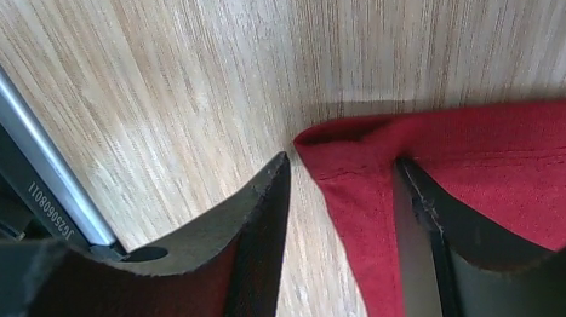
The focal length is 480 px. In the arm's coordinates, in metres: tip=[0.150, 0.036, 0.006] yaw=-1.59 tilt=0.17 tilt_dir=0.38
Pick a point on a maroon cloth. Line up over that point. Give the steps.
Maroon cloth: pixel (556, 171)
Where the gripper would land: (344, 168)
Offset right in the image ≈ 0.064 m
Offset up in the image ≈ 0.006 m
Image right, in the arm's axes = (cos(yaw), sin(yaw)) = (cos(-1.59), sin(-1.59)) = (-0.019, -1.000)
Image up, in the arm's axes = (-sin(yaw), cos(yaw)) = (1.000, -0.019)
Move = offset right · image right + offset up · image up = 0.064 · (-0.019, -1.000) + 0.006 · (1.000, -0.019) = (0.005, -0.064) m
Target = tip + move = (0.150, 0.036) + (0.005, -0.064) = (0.155, -0.028) m
Length of the move = √(0.005² + (-0.064)²) = 0.064 m
Lined up before moving (within 0.02 m)? 0.064 ≥ 0.02, so no
